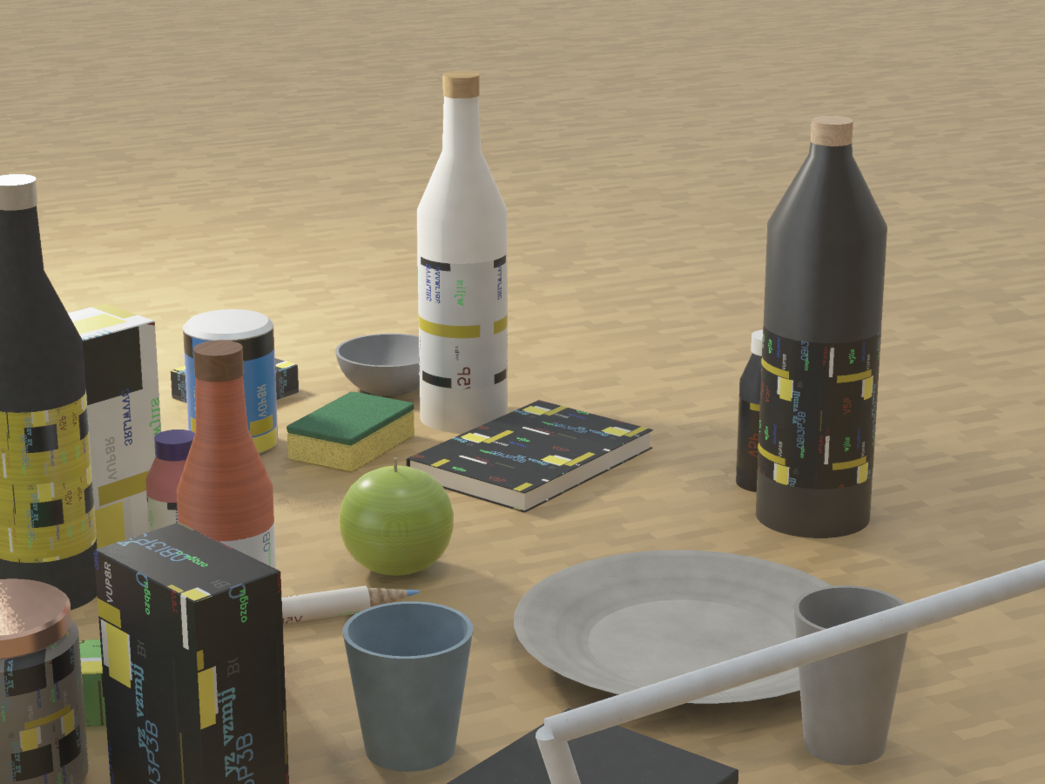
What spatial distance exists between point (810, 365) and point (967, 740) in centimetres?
35.0

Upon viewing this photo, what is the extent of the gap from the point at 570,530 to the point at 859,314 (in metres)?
0.27

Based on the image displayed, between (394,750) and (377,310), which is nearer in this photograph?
(394,750)

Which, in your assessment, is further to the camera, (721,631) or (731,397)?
(731,397)

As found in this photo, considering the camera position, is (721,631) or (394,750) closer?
(394,750)

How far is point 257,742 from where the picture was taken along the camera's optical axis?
3.987ft

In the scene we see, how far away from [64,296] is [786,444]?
2.981 ft

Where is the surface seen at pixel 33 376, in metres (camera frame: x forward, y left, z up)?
(1.437, 0.327, 0.010)

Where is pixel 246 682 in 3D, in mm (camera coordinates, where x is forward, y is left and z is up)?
(1198, 154, -162)

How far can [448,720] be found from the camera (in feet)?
4.22

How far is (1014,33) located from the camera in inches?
143.80

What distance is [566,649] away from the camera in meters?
1.42

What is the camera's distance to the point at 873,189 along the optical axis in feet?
8.64

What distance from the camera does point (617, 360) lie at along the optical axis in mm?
2017

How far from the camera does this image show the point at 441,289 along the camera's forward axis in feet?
5.89

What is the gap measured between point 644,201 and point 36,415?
1.25 meters

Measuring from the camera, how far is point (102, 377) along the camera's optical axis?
5.126 ft
